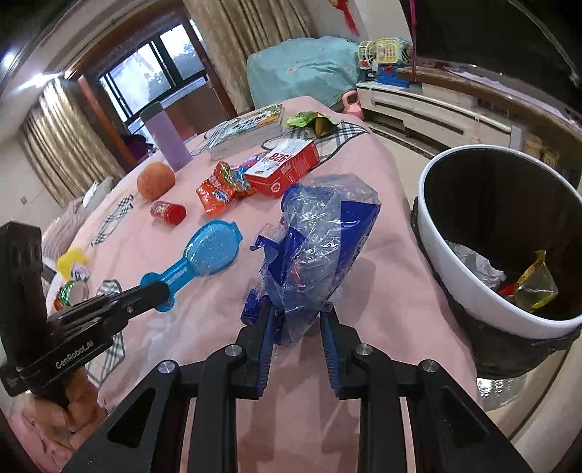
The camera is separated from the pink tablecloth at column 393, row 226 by 15.9 centimetres.
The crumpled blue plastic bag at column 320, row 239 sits 10.3 centimetres from the camera.
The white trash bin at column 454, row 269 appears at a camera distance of 10.4 centimetres.
